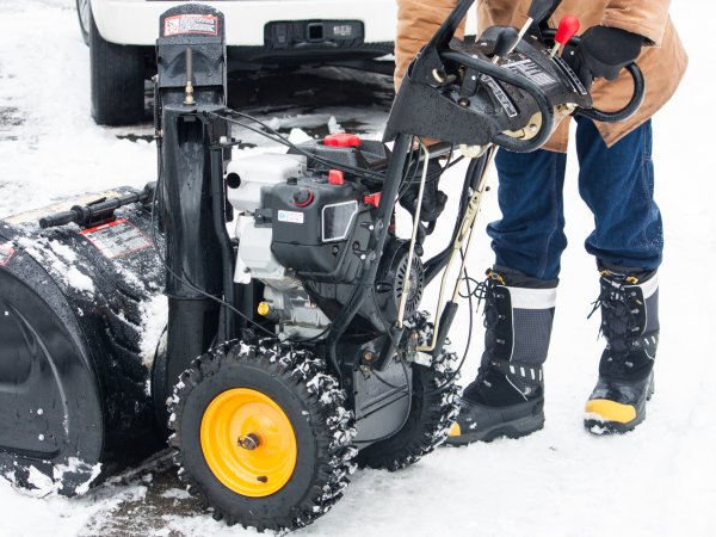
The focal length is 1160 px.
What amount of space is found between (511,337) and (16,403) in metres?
1.39

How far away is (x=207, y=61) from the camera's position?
8.99 ft

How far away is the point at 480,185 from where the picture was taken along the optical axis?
2815 millimetres

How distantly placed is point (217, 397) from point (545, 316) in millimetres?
1110

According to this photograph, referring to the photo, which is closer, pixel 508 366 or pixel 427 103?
pixel 427 103

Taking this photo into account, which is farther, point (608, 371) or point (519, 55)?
point (608, 371)

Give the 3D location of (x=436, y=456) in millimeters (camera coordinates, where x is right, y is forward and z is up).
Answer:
(214, 3186, -514)

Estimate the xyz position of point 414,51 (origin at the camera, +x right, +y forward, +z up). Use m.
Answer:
(0.14, 2.93, 0.54)

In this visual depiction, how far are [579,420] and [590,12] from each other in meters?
1.19

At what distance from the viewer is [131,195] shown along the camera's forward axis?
3.14 m

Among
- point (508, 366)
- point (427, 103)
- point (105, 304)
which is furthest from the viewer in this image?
point (508, 366)

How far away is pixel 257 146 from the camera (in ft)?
19.3

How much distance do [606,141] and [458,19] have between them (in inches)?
38.6

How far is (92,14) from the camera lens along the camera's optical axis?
6.23 m

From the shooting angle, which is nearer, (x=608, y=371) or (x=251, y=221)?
(x=251, y=221)

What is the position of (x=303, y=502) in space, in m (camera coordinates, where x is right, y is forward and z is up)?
(-0.12, 2.62, -0.53)

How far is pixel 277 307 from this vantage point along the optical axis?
2.77 metres

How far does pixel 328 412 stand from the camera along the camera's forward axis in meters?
2.57

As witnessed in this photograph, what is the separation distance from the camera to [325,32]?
5.96 meters

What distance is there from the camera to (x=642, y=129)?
3.17 meters

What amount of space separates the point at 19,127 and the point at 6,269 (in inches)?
155

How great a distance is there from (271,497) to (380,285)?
1.79 feet

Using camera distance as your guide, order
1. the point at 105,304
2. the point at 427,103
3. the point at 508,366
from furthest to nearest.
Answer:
the point at 508,366 → the point at 105,304 → the point at 427,103
